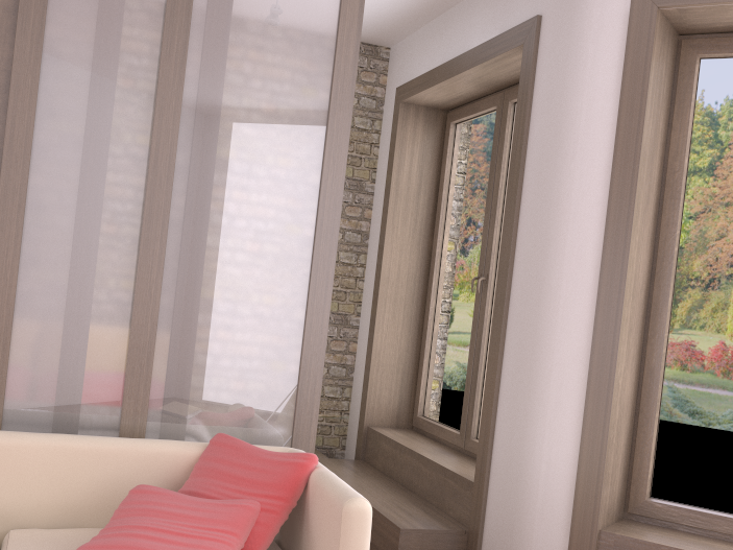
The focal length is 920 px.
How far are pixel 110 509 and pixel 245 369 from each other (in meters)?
0.77

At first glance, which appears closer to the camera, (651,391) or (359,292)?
(651,391)

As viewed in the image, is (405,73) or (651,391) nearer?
(651,391)

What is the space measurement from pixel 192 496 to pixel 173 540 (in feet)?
1.29

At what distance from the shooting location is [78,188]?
11.8 feet

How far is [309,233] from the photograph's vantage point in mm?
3843

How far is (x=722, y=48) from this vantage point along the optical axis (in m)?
4.25

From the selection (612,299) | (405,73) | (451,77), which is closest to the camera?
(612,299)

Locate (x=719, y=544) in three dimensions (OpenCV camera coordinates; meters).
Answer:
(1.54, 1.17, 4.00)

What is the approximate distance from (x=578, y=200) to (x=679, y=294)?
0.66 metres

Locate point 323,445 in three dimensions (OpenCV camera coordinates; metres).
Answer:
(-0.32, 1.26, 6.82)

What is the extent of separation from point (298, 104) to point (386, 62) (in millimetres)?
3262

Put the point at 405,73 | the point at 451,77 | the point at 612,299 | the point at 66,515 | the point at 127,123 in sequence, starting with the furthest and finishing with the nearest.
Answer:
the point at 405,73, the point at 451,77, the point at 612,299, the point at 127,123, the point at 66,515

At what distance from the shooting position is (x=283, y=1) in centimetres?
380

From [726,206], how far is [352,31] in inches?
72.9

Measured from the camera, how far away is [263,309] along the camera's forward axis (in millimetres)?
3785

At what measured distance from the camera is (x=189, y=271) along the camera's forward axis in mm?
3687

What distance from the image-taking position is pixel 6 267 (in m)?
3.51

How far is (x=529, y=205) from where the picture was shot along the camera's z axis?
4586 mm

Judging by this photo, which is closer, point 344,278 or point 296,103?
point 296,103

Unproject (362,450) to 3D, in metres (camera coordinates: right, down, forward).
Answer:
(-0.03, 1.23, 6.45)

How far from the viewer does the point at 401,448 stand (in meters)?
5.80

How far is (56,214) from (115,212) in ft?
0.72
